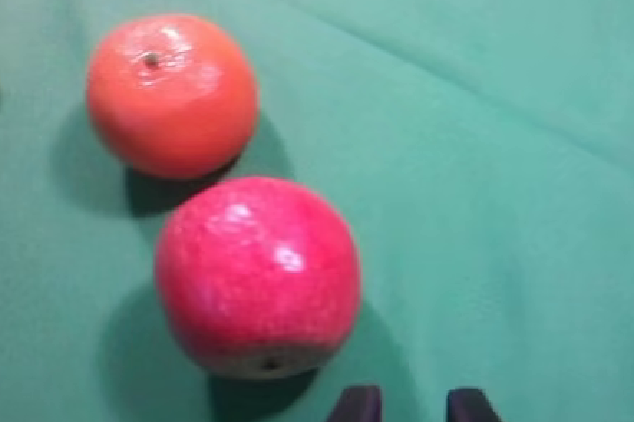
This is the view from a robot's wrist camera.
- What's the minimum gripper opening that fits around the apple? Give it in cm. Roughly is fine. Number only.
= 8
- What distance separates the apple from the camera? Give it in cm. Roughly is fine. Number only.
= 25
